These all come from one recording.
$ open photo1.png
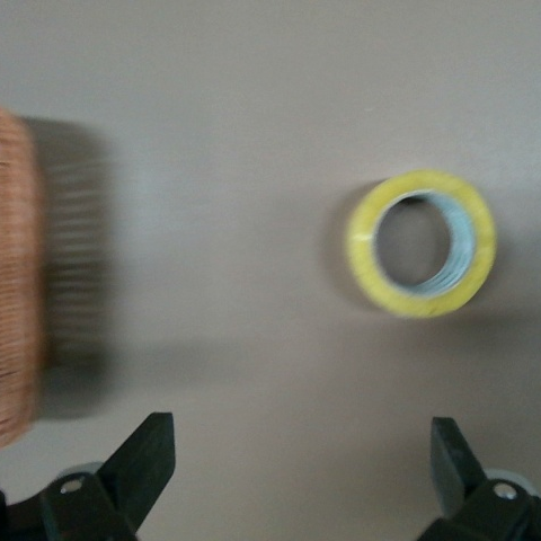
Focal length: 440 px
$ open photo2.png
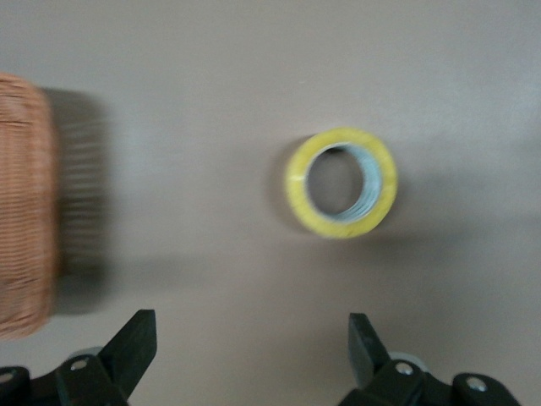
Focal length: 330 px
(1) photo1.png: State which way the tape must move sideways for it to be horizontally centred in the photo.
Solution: Left.
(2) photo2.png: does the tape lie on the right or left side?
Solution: Right.
